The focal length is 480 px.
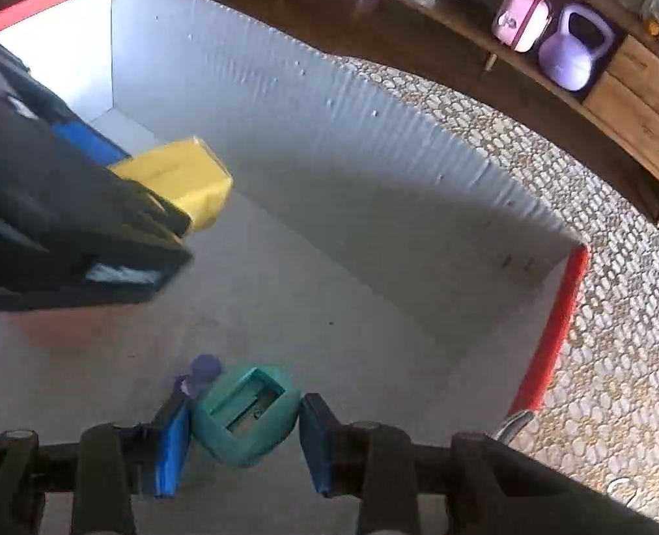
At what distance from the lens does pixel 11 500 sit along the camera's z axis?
55 mm

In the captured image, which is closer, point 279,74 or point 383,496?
point 383,496

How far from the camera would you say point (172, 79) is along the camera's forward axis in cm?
23.4

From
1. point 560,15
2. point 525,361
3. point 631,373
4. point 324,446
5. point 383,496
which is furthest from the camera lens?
point 560,15

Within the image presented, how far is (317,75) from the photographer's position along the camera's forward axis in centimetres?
19.6

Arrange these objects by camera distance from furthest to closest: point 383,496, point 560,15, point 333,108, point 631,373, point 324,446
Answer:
point 560,15 → point 631,373 → point 333,108 → point 324,446 → point 383,496

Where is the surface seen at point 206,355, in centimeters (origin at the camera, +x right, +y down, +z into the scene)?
(-5.2, 3.7, 19.9)

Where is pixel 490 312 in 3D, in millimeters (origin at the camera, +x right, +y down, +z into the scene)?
(74, 19, 212)

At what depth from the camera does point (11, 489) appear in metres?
0.058

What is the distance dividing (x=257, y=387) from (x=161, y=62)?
0.188m

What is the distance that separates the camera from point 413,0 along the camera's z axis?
1.294m

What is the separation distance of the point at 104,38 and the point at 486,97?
134.7cm

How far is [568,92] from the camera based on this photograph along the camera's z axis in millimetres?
1219

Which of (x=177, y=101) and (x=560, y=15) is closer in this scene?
(x=177, y=101)

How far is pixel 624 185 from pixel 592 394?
1.449 metres

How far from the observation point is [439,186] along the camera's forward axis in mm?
195

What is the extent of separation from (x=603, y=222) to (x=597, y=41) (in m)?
1.086

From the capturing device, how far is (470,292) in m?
0.214

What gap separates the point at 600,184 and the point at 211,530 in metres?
0.424

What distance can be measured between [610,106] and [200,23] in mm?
1345

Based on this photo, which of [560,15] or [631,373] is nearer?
[631,373]

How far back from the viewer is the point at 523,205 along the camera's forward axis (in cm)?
18.0

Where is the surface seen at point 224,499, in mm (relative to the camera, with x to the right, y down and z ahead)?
(-38, 90, 169)
